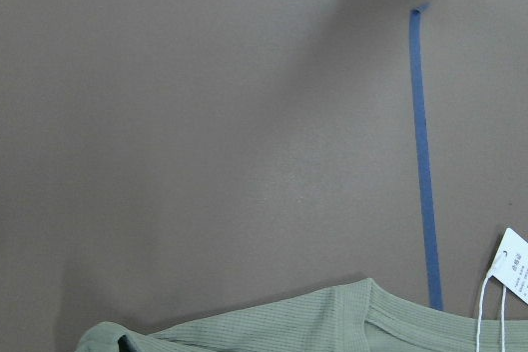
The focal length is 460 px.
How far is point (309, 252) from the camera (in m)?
0.296
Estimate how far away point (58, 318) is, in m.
0.250
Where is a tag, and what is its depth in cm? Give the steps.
Location: (511, 260)
Edge pixels: (510, 229), (510, 290)
Size in pixels = 290 − 229 = 61 px
Actual size ≈ 4.4 cm
Distance = focal length × actual size / size in pixels = 460 × 4.4 / 61 = 33.2 cm
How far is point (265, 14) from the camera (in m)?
0.352
